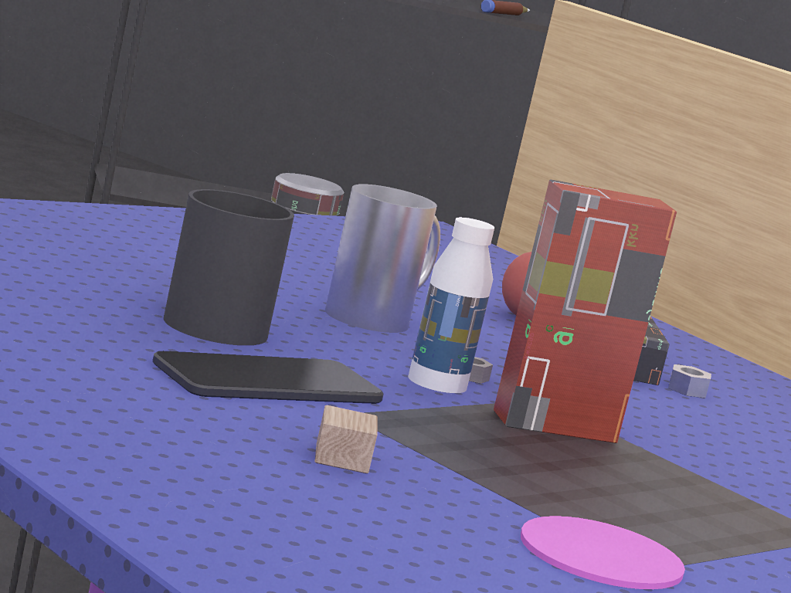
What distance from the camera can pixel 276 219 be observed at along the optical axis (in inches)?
64.06

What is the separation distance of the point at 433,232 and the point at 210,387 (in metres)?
0.396

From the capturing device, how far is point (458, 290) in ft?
5.329

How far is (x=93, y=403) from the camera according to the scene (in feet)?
4.679

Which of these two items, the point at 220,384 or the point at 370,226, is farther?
the point at 370,226

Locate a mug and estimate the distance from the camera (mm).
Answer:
(382, 258), 1762 mm

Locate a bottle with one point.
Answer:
[454,310]

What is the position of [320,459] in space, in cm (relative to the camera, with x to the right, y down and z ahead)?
(-4.9, 10.6, 140.6)

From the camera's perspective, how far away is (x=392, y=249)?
176.0 centimetres

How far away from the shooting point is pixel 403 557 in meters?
1.273

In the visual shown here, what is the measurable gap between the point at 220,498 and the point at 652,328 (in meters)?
0.634

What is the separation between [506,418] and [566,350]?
2.65 inches

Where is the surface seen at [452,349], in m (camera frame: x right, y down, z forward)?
(0.043, 0.040, 1.635)

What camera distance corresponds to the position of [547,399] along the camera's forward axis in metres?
1.588

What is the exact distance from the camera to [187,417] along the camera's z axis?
1.442m

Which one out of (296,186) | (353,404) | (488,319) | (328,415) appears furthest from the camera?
(296,186)

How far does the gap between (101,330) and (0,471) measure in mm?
327

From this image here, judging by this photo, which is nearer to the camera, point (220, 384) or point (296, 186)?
point (220, 384)

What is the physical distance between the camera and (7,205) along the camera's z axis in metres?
1.918
